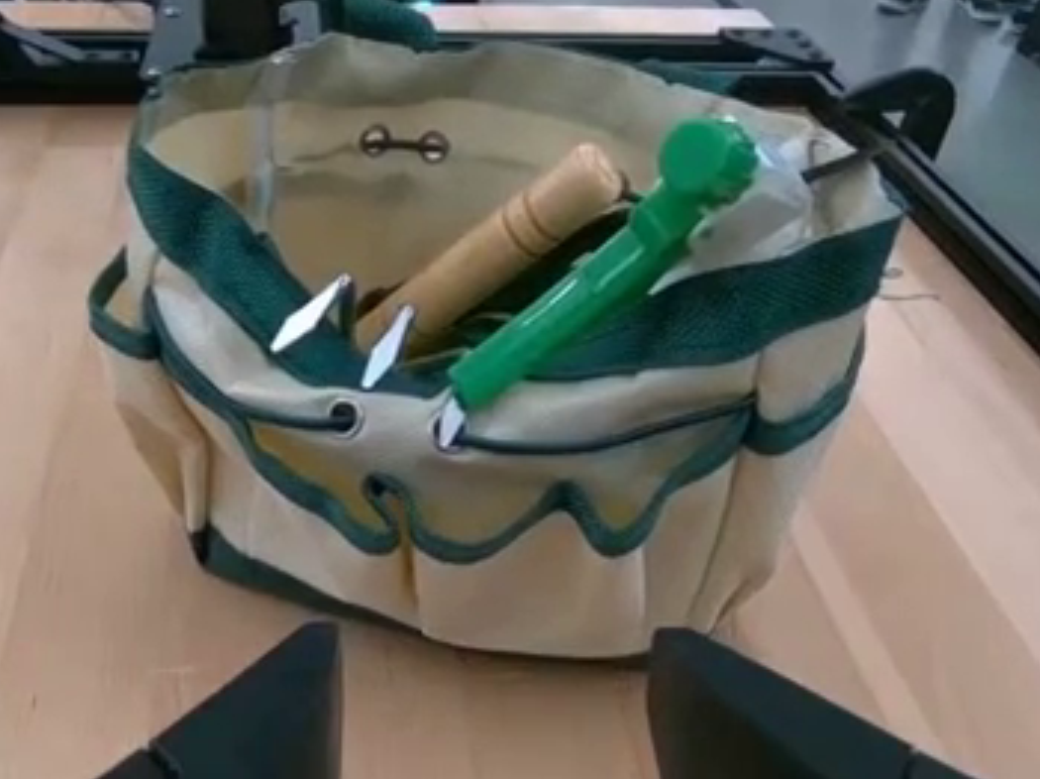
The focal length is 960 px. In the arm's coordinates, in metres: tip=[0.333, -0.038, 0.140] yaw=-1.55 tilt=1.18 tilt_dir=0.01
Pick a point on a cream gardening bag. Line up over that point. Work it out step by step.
Cream gardening bag: at (557, 539)
Going straight down, the gripper lands: below the picture
Error right in the picture ~ 0.025 m
Error up in the picture ~ 0.100 m
Picture right, in the arm's axes = (cos(yaw), sin(yaw)) = (cos(-1.55), sin(-1.55)) = (0.021, -1.000)
Picture up, in the arm's axes = (-sin(yaw), cos(yaw)) = (1.000, 0.021)
Move = error right * picture right + error up * picture up = 0.025 * (0.021, -1.000) + 0.100 * (1.000, 0.021) = (0.101, -0.023) m
Target = tip + move = (0.333, -0.038) + (0.101, -0.023) = (0.434, -0.061) m
Length of the move = sqrt(0.101**2 + (-0.023)**2) = 0.104 m
Already lined up (within 0.02 m)? 0.104 >= 0.02, so no
